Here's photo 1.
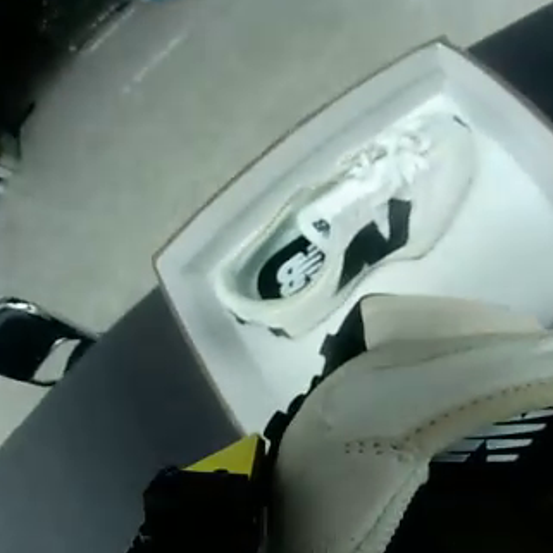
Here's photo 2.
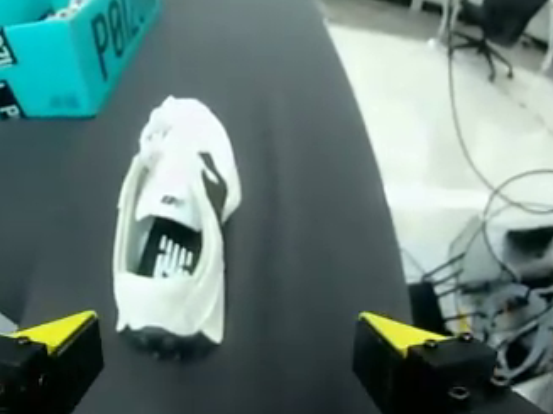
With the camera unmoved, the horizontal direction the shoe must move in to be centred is right.
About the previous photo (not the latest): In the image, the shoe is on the right.
